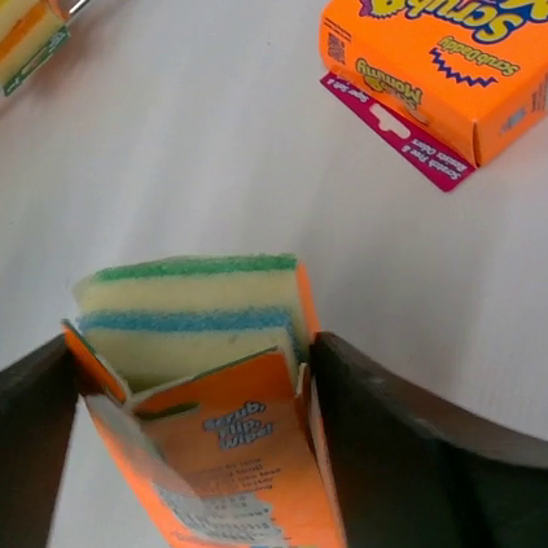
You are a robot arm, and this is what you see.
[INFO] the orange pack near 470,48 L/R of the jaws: right
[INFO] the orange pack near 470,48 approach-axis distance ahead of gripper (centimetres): 12
